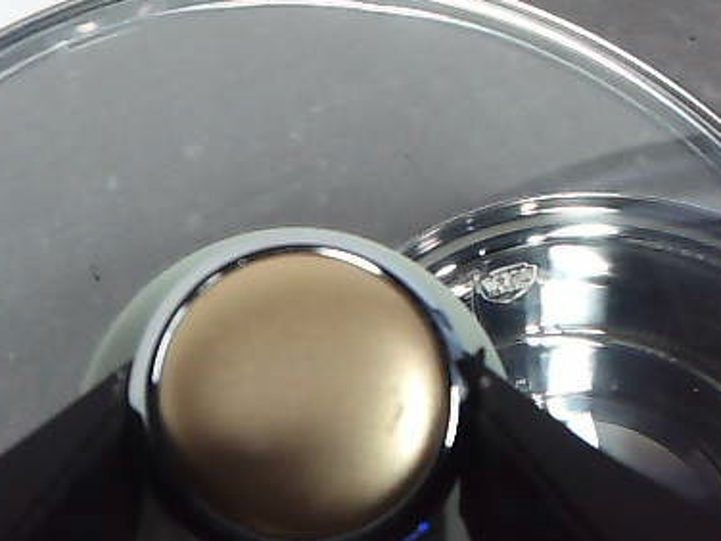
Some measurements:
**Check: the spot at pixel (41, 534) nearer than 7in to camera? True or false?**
True

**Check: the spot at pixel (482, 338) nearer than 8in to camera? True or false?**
True

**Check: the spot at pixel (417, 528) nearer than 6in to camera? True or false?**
True

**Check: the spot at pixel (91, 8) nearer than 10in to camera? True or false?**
True

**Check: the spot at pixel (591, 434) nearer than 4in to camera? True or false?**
False

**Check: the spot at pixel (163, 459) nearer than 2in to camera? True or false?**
False

